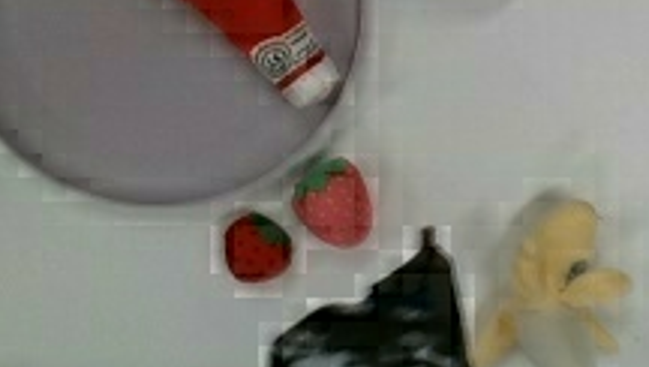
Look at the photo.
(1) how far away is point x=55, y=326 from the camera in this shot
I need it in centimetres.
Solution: 59.6
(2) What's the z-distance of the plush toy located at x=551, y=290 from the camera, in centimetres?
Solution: 56.8
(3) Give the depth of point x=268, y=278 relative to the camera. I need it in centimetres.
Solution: 57.5
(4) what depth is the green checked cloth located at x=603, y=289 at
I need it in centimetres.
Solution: green checked cloth not visible
